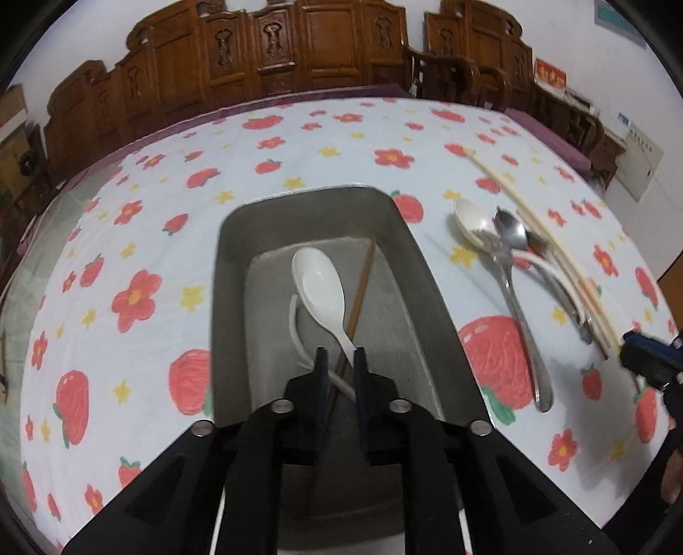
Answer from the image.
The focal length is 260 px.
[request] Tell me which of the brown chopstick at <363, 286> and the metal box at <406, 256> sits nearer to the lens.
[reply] the metal box
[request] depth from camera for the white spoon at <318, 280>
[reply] Roughly 18.2 centimeters.
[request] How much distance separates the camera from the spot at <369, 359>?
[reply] That's 16.7 centimeters.
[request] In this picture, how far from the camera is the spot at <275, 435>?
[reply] That's 6.7 centimeters.
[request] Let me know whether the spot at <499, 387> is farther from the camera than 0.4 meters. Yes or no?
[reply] No.
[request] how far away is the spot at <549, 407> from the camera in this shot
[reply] About 13.7 centimeters from the camera.
